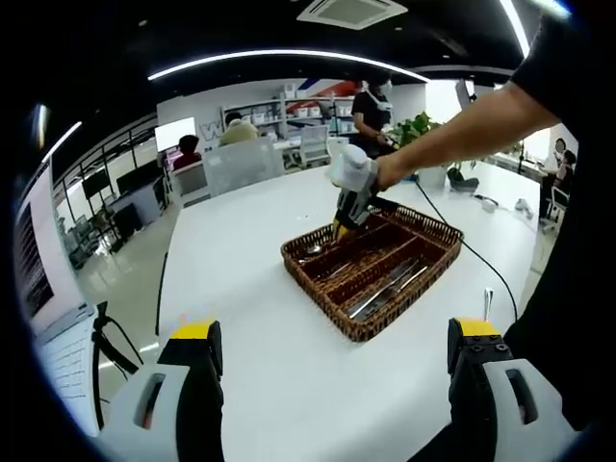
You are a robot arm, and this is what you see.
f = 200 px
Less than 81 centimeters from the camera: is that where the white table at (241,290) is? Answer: yes
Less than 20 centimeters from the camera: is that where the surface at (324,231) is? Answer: no
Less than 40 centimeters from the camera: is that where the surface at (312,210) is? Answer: no
